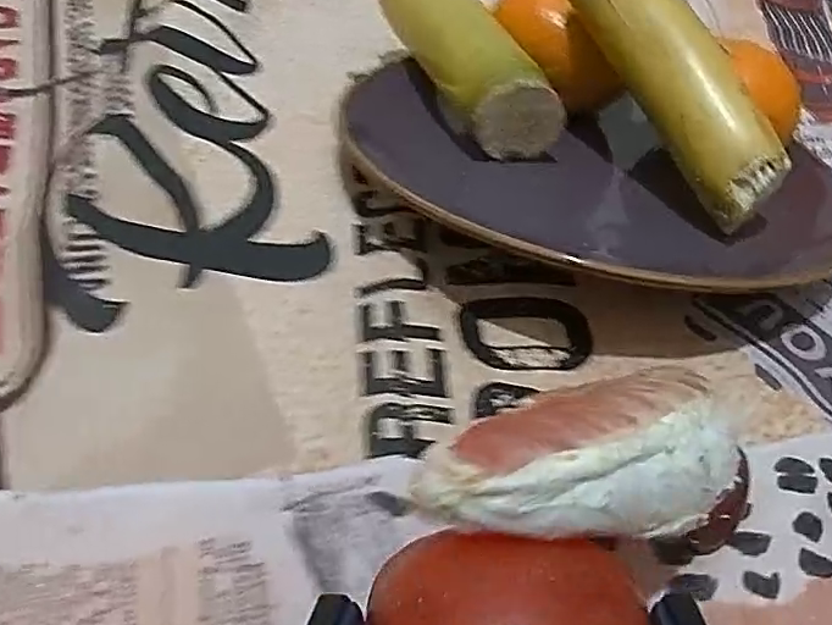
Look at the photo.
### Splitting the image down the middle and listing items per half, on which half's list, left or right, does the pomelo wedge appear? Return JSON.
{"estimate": "right"}

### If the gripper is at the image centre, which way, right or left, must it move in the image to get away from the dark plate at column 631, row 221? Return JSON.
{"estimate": "left"}

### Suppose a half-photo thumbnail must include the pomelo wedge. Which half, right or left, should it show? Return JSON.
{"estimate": "right"}

